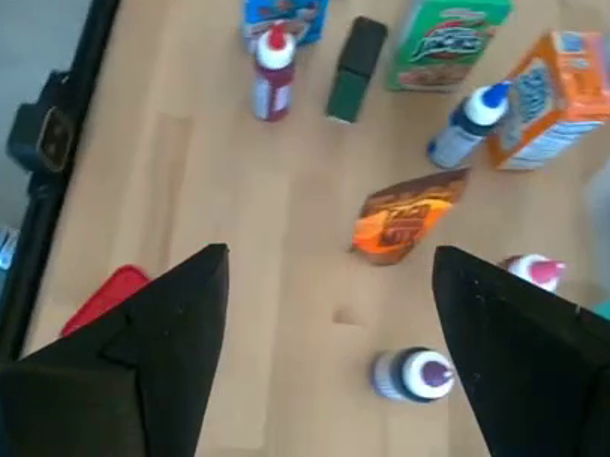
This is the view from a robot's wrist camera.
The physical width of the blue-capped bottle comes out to 0.032 meters.
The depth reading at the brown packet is 0.347 meters.
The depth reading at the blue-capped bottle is 0.377 meters.
